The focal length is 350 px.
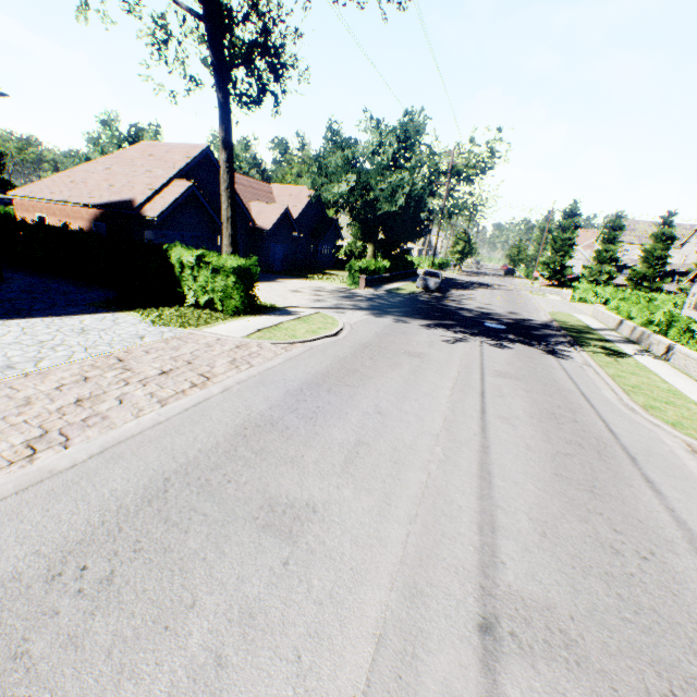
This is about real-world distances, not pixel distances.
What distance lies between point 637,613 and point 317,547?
3404 millimetres

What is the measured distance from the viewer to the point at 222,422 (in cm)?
615

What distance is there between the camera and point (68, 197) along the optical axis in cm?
1997

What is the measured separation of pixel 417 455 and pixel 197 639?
3892mm

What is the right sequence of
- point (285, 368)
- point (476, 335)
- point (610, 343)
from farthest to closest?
point (610, 343) > point (476, 335) > point (285, 368)

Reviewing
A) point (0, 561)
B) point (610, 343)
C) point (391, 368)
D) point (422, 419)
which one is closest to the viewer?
point (0, 561)

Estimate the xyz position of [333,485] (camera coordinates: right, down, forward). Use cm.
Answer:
(-21, 194, 494)

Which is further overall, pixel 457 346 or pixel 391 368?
pixel 457 346

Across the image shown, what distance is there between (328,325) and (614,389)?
9.45 meters

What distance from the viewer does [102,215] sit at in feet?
63.3

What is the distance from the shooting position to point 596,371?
1207cm

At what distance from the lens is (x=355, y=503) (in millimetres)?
4648

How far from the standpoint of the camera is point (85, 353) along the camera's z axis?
27.4ft

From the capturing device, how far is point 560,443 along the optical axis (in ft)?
22.5

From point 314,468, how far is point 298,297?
1459cm

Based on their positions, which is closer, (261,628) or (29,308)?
(261,628)

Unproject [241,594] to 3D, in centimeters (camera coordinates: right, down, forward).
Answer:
(-102, 234, 332)

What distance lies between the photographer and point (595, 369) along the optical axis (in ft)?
40.1

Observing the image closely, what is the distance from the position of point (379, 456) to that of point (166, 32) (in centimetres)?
1763

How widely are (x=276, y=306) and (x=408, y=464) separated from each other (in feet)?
38.7

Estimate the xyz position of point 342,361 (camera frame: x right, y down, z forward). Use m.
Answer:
(-0.17, 0.36, 9.97)

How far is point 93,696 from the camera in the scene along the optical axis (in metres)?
2.50

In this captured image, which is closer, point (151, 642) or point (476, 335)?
point (151, 642)
